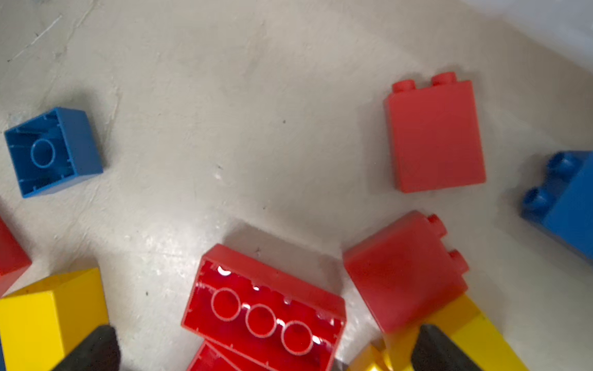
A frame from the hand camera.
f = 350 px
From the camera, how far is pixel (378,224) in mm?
165
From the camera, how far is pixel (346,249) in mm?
168
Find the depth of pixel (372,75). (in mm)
158
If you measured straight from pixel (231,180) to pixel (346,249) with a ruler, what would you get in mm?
62
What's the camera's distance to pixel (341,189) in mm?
165
